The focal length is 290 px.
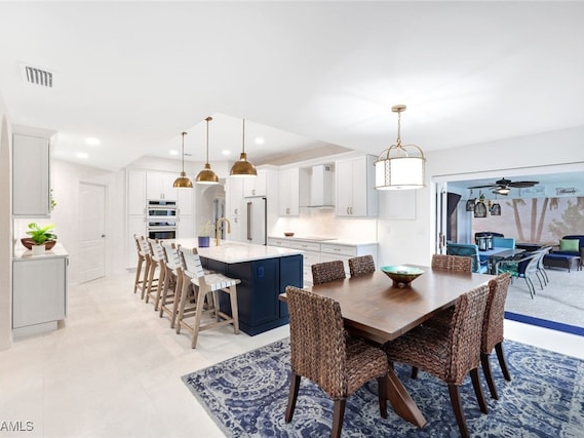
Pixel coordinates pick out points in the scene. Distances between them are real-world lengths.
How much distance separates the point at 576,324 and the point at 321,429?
12.8 ft

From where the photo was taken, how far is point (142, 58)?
195cm

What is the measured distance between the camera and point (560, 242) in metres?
7.91

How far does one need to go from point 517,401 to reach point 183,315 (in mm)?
3208

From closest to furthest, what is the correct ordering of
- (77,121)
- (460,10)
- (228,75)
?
(460,10), (228,75), (77,121)

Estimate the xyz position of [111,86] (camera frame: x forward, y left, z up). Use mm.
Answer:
(2373, 1460, 1069)

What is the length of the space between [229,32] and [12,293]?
11.9 ft

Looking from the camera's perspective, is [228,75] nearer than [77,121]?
Yes

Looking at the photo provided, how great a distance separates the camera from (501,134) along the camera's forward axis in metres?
3.68

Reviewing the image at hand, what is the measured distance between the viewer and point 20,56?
1937 mm

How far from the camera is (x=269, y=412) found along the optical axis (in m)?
2.05

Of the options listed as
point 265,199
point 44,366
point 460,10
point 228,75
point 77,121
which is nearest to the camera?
point 460,10

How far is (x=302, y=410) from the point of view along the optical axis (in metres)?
2.06

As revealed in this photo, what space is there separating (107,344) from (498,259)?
658cm

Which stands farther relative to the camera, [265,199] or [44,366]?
[265,199]

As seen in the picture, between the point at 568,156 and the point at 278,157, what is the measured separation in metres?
4.94

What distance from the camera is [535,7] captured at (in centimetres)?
147

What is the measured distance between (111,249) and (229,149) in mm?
3388

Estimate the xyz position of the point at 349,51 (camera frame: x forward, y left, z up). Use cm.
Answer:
(186, -36, 105)

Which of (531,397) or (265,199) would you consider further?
(265,199)

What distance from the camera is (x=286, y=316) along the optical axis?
147 inches

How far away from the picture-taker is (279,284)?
11.8 ft

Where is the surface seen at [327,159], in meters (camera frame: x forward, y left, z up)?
(5.52, -0.67, 1.11)
